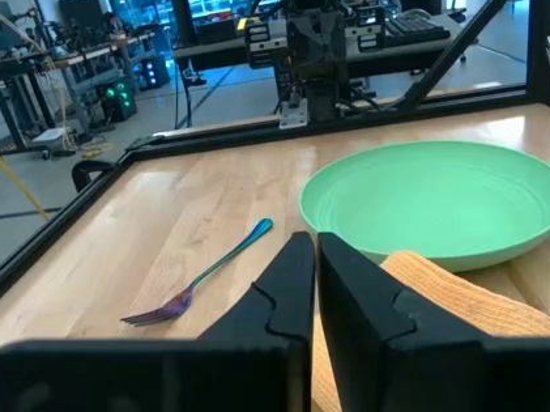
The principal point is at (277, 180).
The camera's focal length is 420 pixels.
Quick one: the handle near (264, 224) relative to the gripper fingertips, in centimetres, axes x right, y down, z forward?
-2.5, 3.0, 37.5
